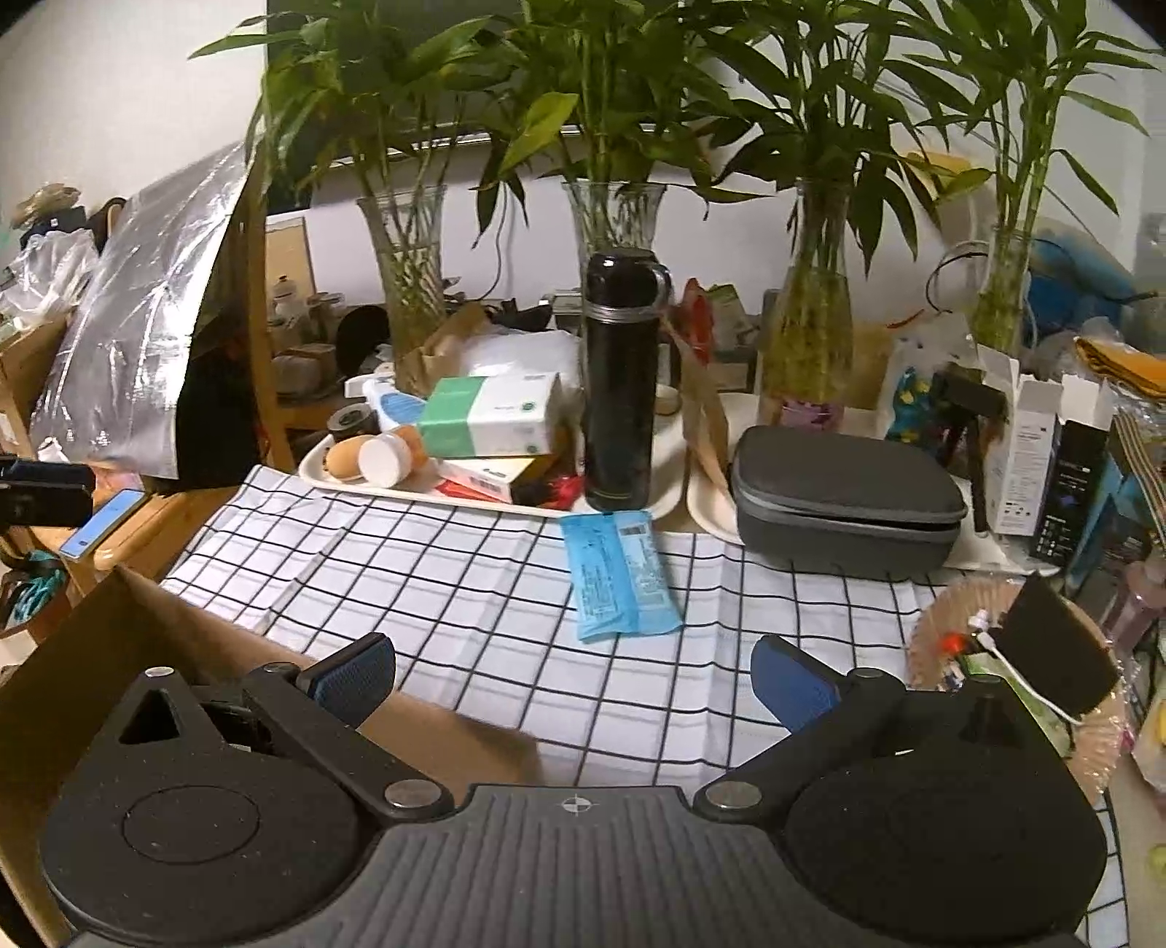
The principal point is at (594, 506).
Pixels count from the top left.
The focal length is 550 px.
Operator: Output the position of the green-and-white tissue pack relative to the camera: x, y, z in centimetres, axes x right, y down, z forward.
Robot: (-7.5, -8.5, 50.5)
Operator: Can you work out the 3D position of the blue soft packet relative to the camera? Please use x right, y down, z forward and give the numbers in centimetres.
Robot: (3.4, 5.5, 43.0)
Operator: Where in 3D space is the black flask, relative to the camera? Use the camera axes x right, y down, z forward and give the answer in centimetres.
Robot: (3.6, -10.5, 44.5)
